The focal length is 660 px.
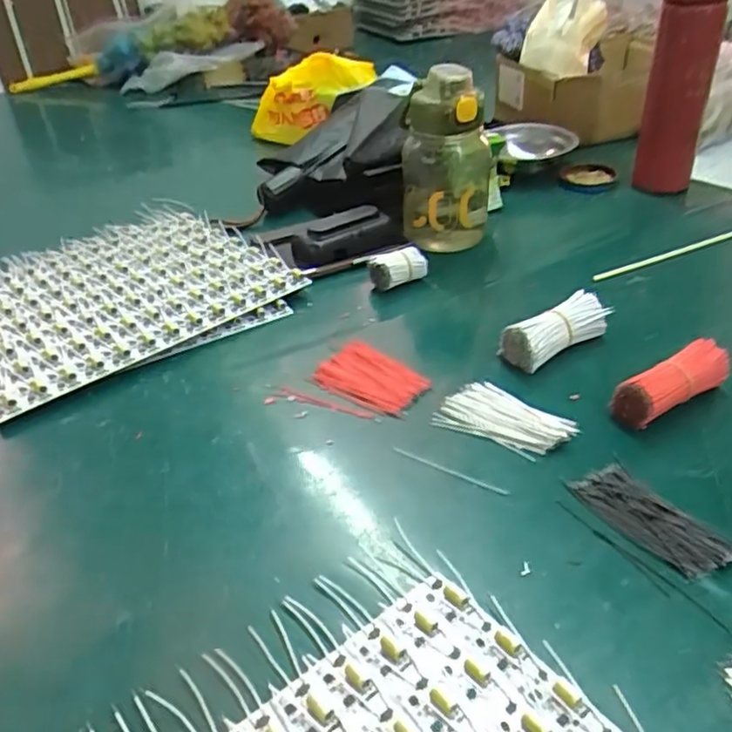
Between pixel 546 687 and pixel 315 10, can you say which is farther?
pixel 315 10

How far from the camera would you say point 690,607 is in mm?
339

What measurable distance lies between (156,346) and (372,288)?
8.00 inches

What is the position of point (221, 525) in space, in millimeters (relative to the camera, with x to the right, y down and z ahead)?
(-87, 96, 396)

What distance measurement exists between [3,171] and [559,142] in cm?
106.4

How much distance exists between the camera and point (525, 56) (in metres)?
0.800

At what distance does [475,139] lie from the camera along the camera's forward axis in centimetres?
60.7

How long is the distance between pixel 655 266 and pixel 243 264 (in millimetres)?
386

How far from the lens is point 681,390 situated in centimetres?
44.9

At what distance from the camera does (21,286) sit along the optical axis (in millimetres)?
628

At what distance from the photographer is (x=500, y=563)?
36.4 cm

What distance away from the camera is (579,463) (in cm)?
42.2

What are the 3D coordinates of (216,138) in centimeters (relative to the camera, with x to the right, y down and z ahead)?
(-26.1, -39.7, 114.5)

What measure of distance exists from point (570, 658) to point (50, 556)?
0.969 ft

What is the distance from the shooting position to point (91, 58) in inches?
46.64

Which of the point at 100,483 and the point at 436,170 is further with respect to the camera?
the point at 436,170

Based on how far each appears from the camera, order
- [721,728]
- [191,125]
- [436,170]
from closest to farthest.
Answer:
[721,728] → [436,170] → [191,125]

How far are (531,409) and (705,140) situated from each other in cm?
54.0

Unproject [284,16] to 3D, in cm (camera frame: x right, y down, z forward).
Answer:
(-13.5, -57.7, 108.4)

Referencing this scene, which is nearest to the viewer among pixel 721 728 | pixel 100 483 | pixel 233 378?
pixel 721 728

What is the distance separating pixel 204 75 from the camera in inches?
45.39

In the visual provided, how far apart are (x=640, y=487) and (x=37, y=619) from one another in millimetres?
355

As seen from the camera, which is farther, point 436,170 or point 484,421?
point 436,170
